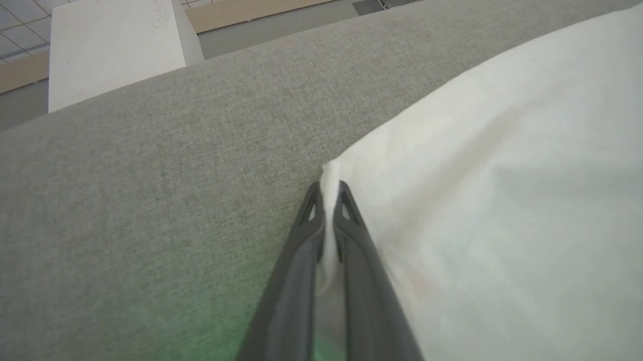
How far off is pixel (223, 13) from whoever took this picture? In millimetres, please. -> ~566 millimetres.
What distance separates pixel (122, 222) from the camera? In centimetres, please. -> ~9.1 centimetres.
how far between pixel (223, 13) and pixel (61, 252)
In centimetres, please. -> ~63.8 centimetres.
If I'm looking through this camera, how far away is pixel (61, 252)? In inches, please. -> ~3.4 inches.
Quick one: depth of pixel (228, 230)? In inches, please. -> ~3.5 inches.
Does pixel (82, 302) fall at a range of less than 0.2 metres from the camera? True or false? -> True.
